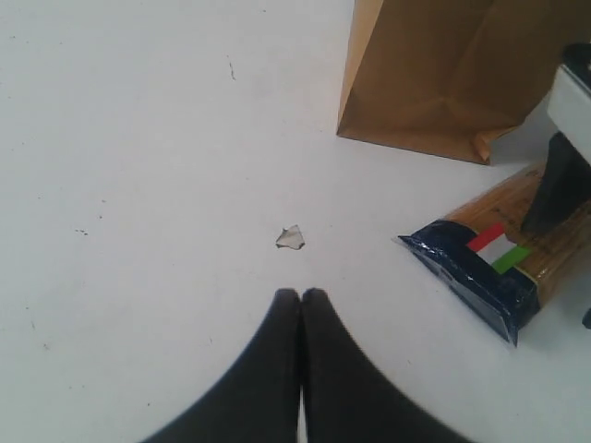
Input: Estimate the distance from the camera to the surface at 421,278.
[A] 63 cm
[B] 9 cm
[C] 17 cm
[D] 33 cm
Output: [D] 33 cm
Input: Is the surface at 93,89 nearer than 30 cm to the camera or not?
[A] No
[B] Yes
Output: [A] No
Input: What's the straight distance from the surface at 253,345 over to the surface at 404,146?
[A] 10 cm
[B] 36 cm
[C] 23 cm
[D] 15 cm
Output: [B] 36 cm
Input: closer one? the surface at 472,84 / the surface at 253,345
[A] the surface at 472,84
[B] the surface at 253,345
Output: [B] the surface at 253,345
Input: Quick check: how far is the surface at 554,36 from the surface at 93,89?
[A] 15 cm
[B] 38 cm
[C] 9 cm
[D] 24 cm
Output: [B] 38 cm
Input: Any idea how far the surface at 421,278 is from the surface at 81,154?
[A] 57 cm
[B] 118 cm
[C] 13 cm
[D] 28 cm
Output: [D] 28 cm
